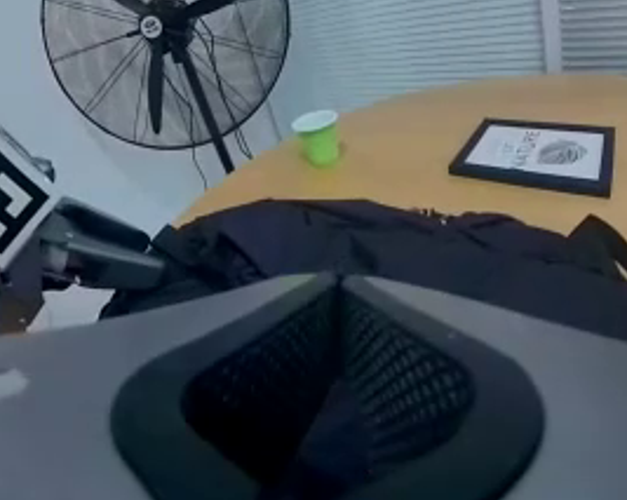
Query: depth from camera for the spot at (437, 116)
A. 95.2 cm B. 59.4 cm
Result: B. 59.4 cm
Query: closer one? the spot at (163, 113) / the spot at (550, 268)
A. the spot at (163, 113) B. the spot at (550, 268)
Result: B. the spot at (550, 268)
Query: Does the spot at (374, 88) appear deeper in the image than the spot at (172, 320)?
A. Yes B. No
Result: A. Yes
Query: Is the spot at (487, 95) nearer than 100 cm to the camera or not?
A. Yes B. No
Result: A. Yes
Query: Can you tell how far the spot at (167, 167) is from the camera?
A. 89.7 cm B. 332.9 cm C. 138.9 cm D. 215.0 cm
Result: C. 138.9 cm
